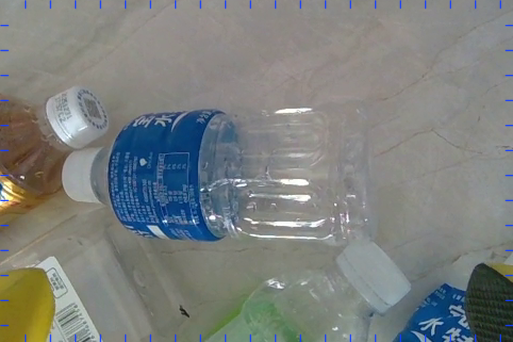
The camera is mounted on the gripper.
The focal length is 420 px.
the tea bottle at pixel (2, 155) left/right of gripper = left
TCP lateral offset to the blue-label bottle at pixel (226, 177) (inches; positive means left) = +0.5
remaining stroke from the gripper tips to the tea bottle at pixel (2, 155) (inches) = 4.3
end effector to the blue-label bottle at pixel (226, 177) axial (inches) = 3.3
